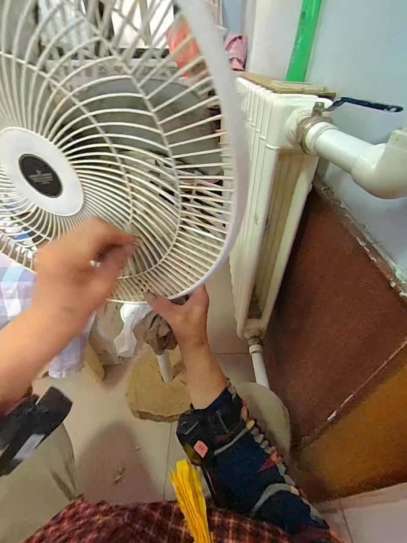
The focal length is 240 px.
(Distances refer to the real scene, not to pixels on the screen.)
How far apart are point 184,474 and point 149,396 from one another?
596mm

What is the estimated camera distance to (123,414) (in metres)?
0.928

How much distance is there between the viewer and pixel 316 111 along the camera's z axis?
29.9 cm

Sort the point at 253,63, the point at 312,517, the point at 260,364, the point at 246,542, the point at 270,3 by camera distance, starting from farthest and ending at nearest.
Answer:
the point at 253,63, the point at 270,3, the point at 260,364, the point at 312,517, the point at 246,542

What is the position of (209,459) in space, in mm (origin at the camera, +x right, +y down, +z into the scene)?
(11, 262, 348)

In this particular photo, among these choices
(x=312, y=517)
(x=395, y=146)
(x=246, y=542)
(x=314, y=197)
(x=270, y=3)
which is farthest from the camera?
(x=270, y=3)

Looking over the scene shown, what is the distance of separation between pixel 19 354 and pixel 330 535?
0.360 metres

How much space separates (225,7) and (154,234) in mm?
1836

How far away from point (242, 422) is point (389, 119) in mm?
485

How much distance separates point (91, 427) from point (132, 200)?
3.170 ft

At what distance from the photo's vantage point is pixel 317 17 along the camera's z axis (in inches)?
16.31

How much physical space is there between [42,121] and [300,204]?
0.410m

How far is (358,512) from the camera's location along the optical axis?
29.07 inches

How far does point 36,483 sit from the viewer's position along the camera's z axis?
477 mm

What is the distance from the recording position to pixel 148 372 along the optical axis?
36.35 inches

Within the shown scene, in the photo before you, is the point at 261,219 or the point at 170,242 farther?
the point at 261,219

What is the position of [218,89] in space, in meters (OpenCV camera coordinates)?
(0.010, -0.116, 0.143)

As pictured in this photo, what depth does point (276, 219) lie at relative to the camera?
585mm

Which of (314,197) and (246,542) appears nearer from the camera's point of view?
(246,542)

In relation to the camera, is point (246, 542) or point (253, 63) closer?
point (246, 542)

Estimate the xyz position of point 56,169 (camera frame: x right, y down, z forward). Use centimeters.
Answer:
(-13.8, -9.8, 22.4)

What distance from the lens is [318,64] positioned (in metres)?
0.447

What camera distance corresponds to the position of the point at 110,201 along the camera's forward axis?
23.8cm
